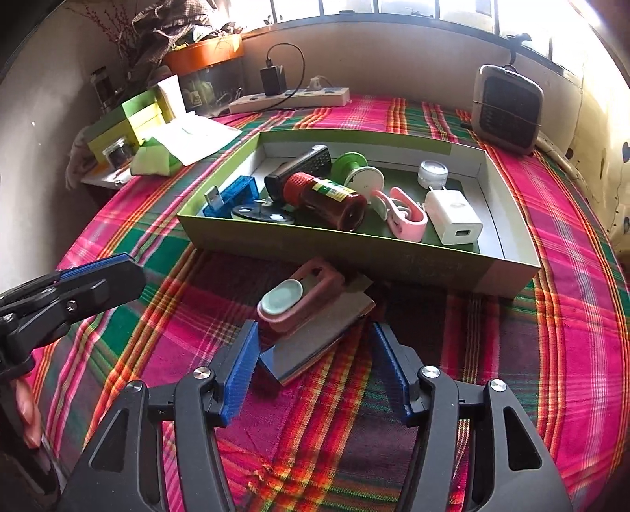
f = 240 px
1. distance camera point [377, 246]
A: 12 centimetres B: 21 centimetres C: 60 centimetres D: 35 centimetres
A
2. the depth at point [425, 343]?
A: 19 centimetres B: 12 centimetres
B
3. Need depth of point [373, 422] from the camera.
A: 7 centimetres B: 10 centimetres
B
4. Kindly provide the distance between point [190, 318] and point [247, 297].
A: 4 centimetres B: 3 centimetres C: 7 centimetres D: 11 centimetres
A
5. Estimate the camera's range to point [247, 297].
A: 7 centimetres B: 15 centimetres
B
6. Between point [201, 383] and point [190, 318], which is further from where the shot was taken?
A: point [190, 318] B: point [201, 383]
A
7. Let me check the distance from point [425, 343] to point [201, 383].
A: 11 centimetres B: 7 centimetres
A
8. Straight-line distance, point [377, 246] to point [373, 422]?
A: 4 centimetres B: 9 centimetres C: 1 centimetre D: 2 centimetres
B
